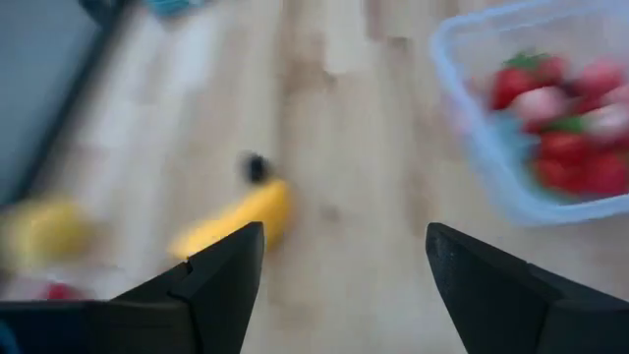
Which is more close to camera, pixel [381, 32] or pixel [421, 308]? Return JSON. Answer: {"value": "pixel [421, 308]"}
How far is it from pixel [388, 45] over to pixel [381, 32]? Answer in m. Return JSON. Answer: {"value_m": 0.021}
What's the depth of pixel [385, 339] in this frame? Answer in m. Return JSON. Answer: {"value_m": 0.204}
